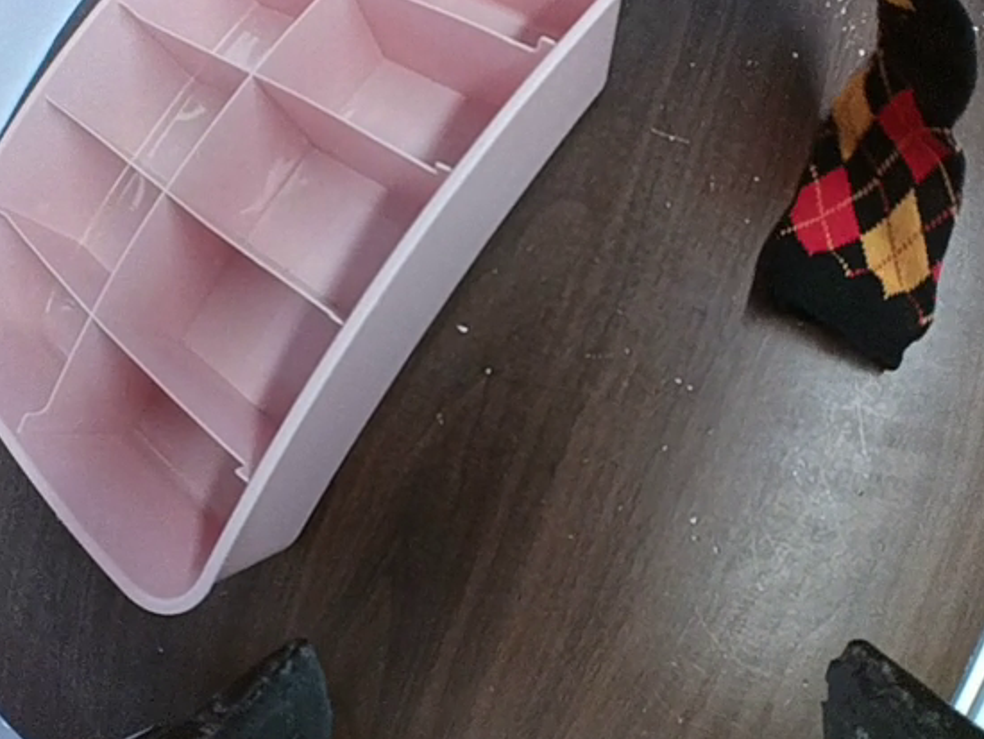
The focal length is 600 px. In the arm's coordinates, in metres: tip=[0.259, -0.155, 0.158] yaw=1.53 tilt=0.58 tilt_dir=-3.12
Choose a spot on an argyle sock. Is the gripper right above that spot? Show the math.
Argyle sock: pixel (854, 254)
Where the gripper would land: (591, 556)
Gap right in the image ~ 0.119 m
Gap up in the image ~ 0.129 m
Image right, in the arm's axes = (cos(yaw), sin(yaw)) = (cos(1.53), sin(1.53)) = (0.041, 0.999)
Image up, in the arm's axes = (-sin(yaw), cos(yaw)) = (-0.999, 0.041)
Move = gap right * image right + gap up * image up = 0.119 * (0.041, 0.999) + 0.129 * (-0.999, 0.041) = (-0.124, 0.124) m
Goal = tip + move = (0.259, -0.155) + (-0.124, 0.124) = (0.135, -0.031) m
Distance to move = sqrt((-0.124)**2 + 0.124**2) = 0.175 m
Lined up (within 0.02 m)? 0.175 >= 0.02, so no
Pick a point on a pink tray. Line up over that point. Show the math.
Pink tray: pixel (265, 158)
Where the gripper would land: (591, 556)
Gap right in the image ~ -0.147 m
Gap up in the image ~ 0.171 m
Image right, in the arm's axes = (cos(yaw), sin(yaw)) = (cos(1.53), sin(1.53)) = (0.041, 0.999)
Image up, in the arm's axes = (-sin(yaw), cos(yaw)) = (-0.999, 0.041)
Move = gap right * image right + gap up * image up = -0.147 * (0.041, 0.999) + 0.171 * (-0.999, 0.041) = (-0.177, -0.140) m
Goal = tip + move = (0.259, -0.155) + (-0.177, -0.140) = (0.082, -0.295) m
Distance to move = sqrt((-0.177)**2 + (-0.140)**2) = 0.226 m
Lined up already (within 0.02 m)? 0.226 >= 0.02, so no
